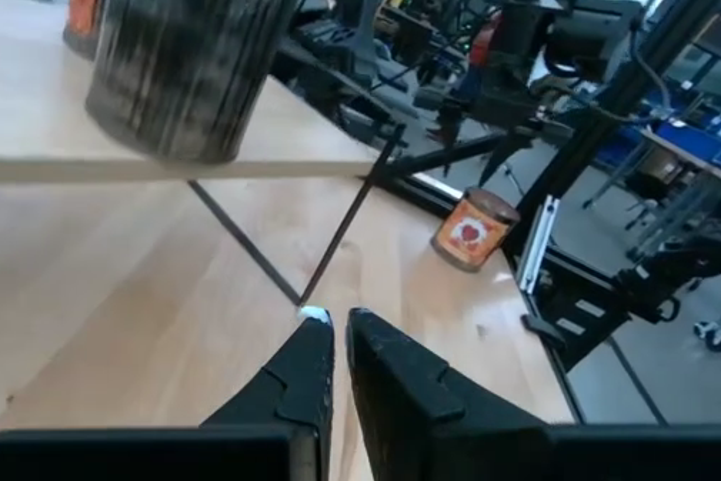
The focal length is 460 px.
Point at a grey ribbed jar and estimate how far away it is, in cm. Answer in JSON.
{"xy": [190, 37], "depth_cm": 18.2}
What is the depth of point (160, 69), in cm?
18.7
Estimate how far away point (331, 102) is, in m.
0.695
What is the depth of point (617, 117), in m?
0.602
